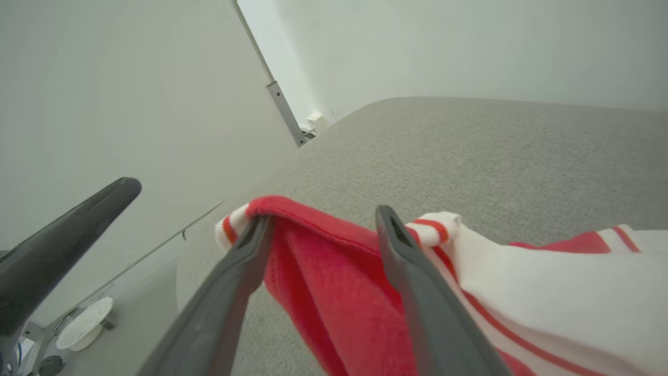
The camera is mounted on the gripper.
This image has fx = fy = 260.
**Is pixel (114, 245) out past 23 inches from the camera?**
yes

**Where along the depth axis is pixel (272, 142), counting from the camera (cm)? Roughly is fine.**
106 centimeters

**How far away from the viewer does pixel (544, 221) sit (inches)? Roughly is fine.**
7 inches

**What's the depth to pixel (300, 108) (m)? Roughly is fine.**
1.11 meters

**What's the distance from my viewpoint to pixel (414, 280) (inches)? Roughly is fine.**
3 inches

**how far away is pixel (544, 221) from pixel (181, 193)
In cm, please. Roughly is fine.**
106 centimeters

